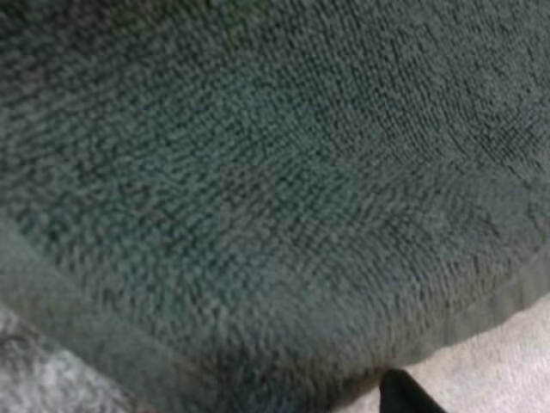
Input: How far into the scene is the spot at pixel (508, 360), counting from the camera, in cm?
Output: about 17.7 centimeters
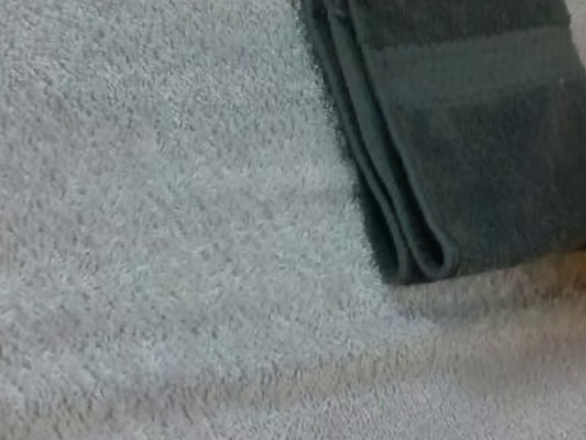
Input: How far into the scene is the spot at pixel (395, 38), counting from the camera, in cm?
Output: about 36.9 centimeters
